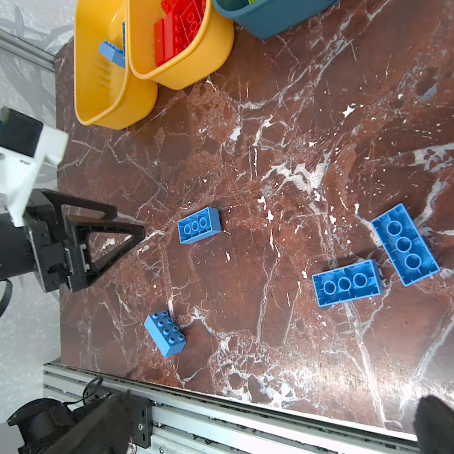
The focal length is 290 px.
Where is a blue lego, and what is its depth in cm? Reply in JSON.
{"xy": [352, 282], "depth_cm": 29.0}
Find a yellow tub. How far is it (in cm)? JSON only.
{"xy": [204, 56], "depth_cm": 37.8}
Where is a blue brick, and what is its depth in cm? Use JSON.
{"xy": [406, 249], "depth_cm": 26.4}
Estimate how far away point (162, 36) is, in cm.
43.7
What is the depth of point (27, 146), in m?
0.24
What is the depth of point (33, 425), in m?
0.40
